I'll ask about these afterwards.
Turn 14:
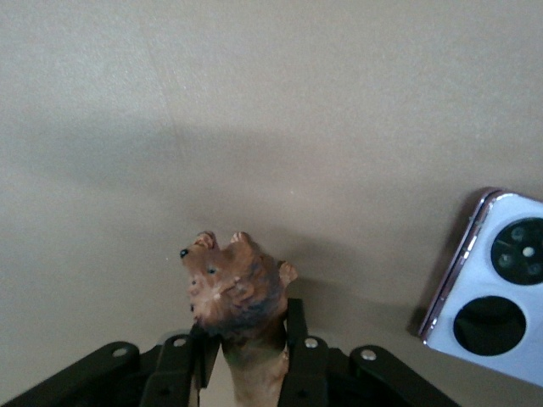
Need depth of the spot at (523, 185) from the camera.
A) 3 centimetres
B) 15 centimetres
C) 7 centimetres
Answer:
B
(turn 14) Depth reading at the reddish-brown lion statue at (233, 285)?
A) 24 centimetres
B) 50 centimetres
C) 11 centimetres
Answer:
C
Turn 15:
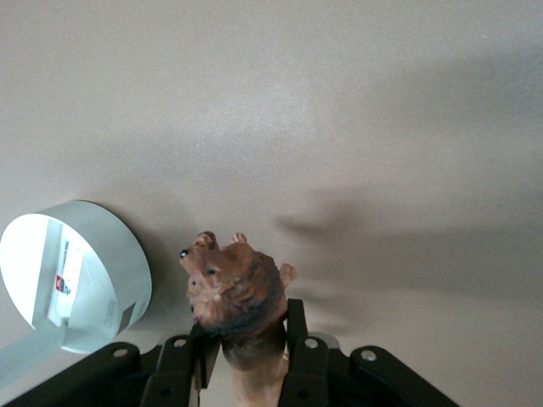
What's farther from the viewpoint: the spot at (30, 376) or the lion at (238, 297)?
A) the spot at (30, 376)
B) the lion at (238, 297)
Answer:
A
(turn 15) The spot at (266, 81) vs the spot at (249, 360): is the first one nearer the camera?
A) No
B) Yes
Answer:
A
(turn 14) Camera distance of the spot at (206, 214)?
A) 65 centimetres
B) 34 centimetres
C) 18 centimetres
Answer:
C
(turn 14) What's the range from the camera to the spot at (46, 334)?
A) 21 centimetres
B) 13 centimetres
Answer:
A
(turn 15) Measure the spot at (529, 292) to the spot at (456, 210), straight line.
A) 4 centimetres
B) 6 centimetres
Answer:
B
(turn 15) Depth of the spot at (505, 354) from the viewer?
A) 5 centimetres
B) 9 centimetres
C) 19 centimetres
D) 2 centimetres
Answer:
C
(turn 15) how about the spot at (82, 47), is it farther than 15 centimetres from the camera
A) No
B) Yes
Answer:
B
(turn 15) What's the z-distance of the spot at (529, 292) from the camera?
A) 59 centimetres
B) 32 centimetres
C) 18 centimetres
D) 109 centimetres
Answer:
C
